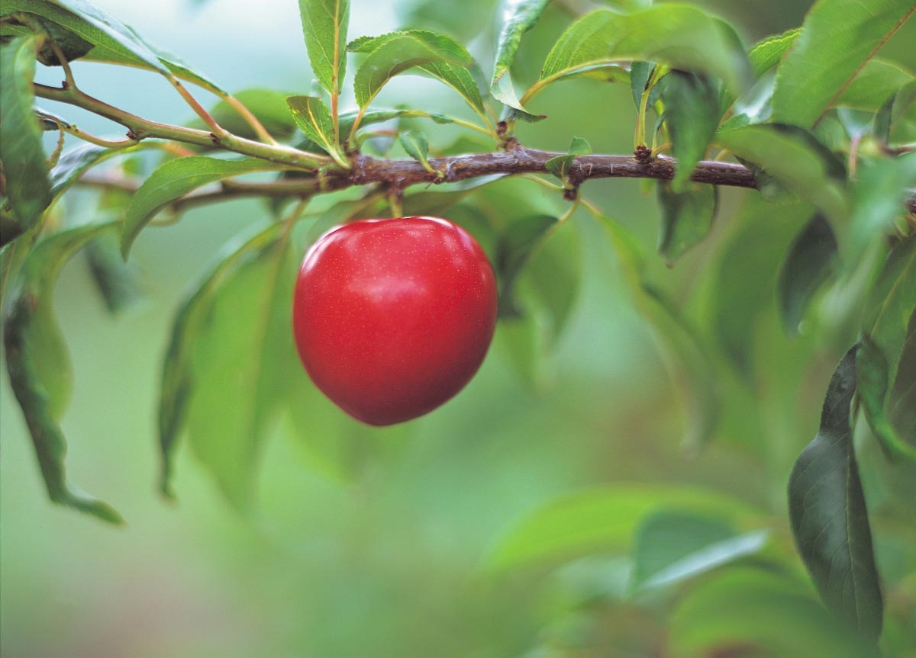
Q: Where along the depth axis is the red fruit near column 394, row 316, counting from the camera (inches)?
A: 12.5 in
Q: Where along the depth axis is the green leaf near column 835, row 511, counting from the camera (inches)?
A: 12.0 in
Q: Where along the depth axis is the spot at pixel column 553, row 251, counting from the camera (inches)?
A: 16.8 in
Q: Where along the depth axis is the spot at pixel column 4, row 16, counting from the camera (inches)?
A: 11.5 in
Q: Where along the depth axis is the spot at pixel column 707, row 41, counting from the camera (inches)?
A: 10.4 in
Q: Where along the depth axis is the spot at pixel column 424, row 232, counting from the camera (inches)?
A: 12.8 in
